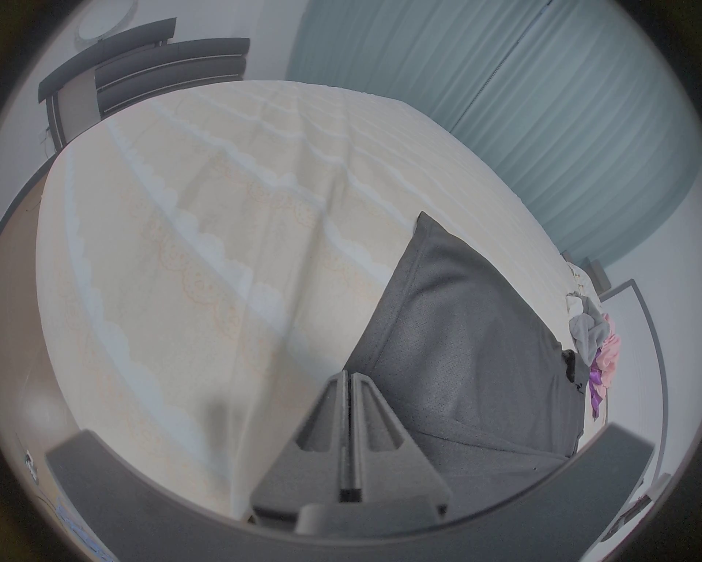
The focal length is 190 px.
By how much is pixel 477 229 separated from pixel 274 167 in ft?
0.94

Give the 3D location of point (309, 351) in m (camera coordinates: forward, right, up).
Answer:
(0.097, -0.022, -0.038)

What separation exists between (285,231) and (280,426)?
115 mm

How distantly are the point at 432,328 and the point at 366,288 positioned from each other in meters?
0.06

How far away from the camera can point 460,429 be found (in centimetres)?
9.7

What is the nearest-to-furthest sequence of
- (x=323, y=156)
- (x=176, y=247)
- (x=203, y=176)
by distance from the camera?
(x=176, y=247) < (x=203, y=176) < (x=323, y=156)

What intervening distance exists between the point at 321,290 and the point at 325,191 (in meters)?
0.09

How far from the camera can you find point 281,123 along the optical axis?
196 mm

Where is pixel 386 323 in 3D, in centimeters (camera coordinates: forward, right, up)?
(11.7, 2.3, -2.7)

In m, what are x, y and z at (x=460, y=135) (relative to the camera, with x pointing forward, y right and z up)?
(1.003, 0.771, 1.019)

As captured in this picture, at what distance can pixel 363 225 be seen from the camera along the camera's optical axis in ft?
0.52

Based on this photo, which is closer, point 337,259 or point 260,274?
point 260,274

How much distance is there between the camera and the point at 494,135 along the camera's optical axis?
2.893 ft

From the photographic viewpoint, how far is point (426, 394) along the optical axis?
0.10 metres

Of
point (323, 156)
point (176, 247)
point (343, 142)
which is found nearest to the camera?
point (176, 247)

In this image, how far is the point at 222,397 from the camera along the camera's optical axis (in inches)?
2.75

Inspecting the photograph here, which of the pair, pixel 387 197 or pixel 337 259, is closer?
pixel 337 259

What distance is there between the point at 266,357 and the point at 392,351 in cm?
7.0

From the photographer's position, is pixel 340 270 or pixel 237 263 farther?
pixel 340 270

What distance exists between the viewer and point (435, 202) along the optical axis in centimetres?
23.6

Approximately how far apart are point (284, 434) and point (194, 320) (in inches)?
2.85

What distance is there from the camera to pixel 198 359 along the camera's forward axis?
7.3 cm

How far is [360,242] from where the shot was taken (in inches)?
5.79
